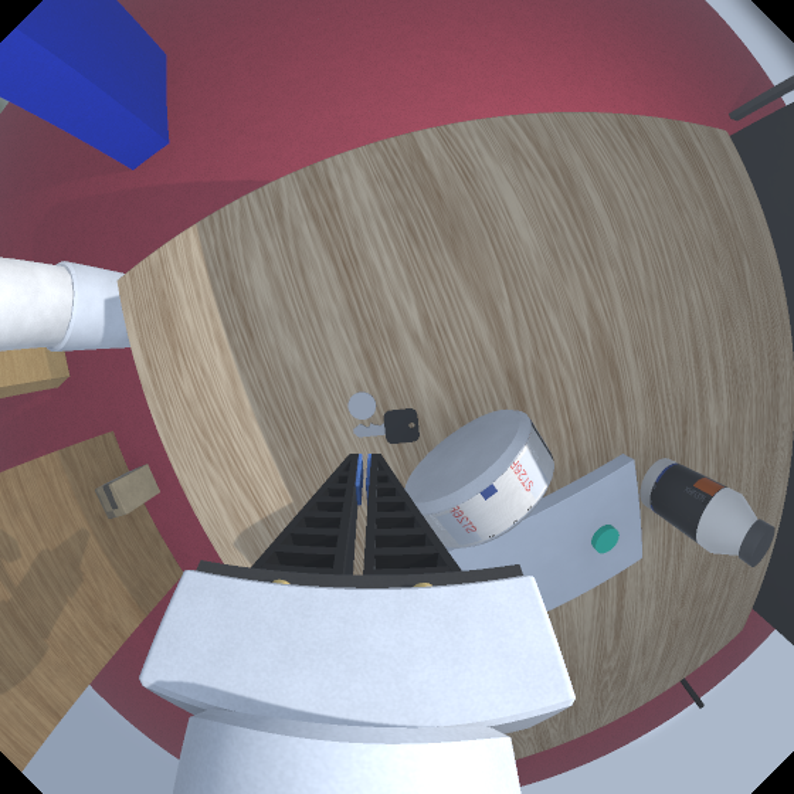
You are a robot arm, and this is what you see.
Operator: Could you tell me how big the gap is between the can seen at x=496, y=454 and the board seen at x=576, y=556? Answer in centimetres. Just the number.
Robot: 4
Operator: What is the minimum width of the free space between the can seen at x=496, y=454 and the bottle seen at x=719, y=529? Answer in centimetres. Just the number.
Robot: 13
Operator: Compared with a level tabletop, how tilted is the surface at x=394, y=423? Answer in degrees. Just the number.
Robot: 0
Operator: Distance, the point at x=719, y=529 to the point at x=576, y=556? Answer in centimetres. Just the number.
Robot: 12
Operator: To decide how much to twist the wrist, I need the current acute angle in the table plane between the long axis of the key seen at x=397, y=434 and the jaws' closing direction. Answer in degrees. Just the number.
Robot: 5
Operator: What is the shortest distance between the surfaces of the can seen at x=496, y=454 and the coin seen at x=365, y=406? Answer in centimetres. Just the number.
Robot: 4
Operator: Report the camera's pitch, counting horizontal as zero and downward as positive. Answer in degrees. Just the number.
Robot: 82
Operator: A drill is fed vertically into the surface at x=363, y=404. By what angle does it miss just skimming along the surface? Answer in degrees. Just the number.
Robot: 90
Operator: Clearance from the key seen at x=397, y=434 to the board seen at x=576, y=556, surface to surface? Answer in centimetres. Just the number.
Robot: 8
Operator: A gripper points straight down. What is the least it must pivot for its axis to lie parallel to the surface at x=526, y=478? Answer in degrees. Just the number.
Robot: 62
